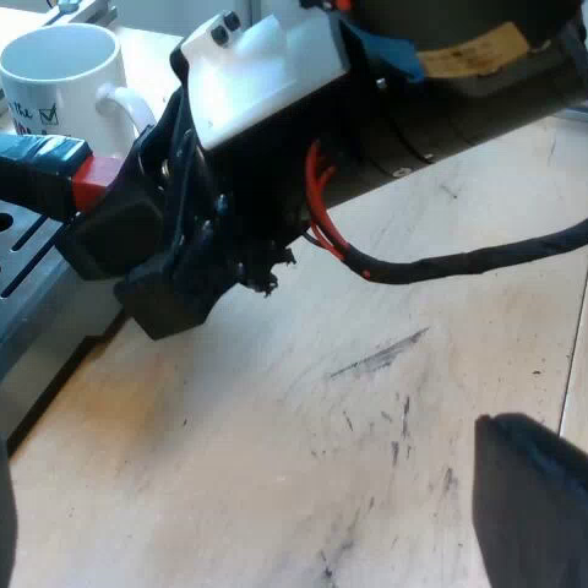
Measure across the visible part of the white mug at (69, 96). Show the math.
Real span ~ 8.1 cm
Opposite edges: (15, 123), (124, 71)
Apparent span = sqrt((124 - 15)**2 + (123 - 71)**2) = 121 px
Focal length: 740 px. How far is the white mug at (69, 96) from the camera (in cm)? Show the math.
Distance = focal length * real span / apparent span = 740 * 8.1 / 121 = 49.5 cm
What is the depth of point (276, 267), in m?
0.468
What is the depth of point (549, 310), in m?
0.429
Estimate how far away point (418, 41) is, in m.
0.171
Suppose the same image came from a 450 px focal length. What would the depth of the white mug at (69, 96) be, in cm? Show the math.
Distance = focal length * real span / apparent span = 450 * 8.1 / 121 = 30.1 cm
